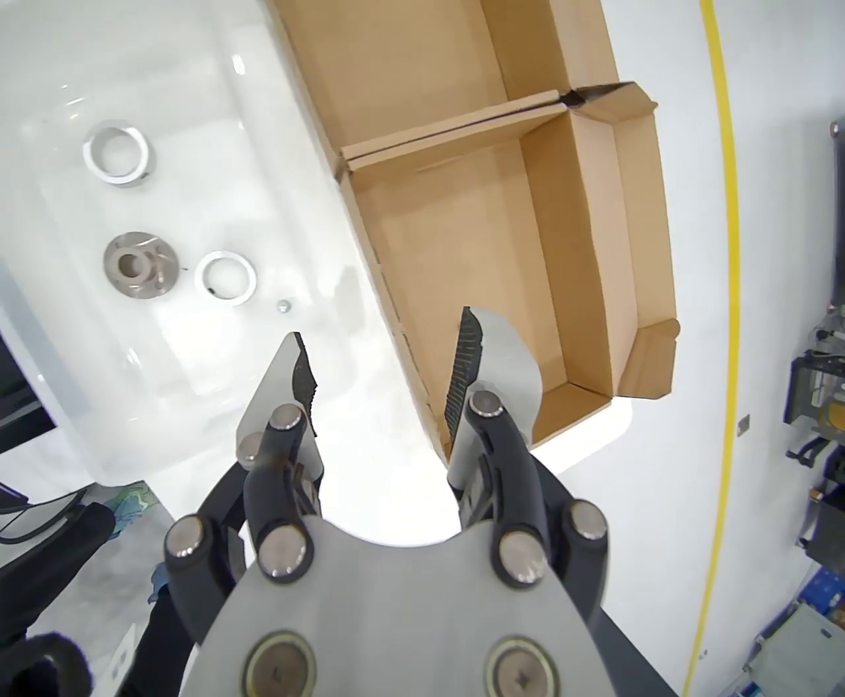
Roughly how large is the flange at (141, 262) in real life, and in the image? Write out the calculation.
Real size ~ 5.6 cm
Edges: (141, 232), (141, 299)
Size in pixels = 299 - 232 = 67 px
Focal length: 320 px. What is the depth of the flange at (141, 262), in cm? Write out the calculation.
Depth = focal length * real size / size in pixels = 320 * 5.6 / 67 = 26.7 cm
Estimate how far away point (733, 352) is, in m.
1.594
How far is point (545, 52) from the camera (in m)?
0.271
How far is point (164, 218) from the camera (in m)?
0.265
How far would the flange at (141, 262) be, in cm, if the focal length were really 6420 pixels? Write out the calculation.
Depth = focal length * real size / size in pixels = 6420 * 5.6 / 67 = 536.6 cm
